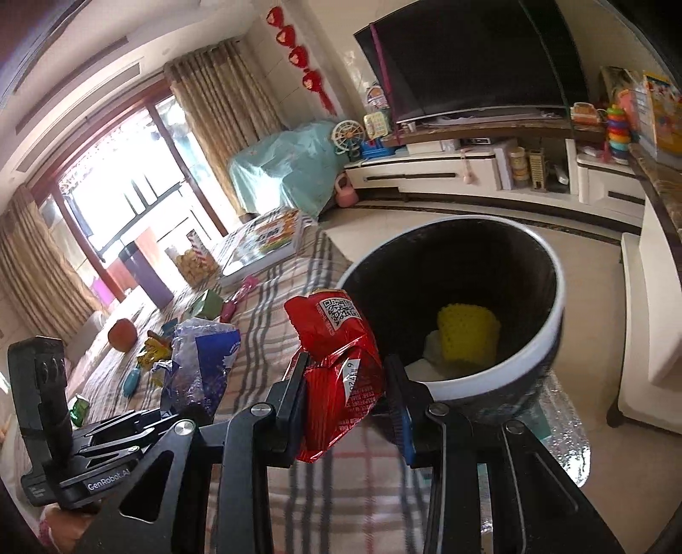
### distance from camera to pixel (288, 162) (m)? Number only.
1.748

### Identify whichever of pixel (329, 249) and pixel (438, 173) lies farther from the camera.
pixel (438, 173)

### Of pixel (532, 331) and pixel (310, 395), is the latter farther from the camera? Return a boolean.
False

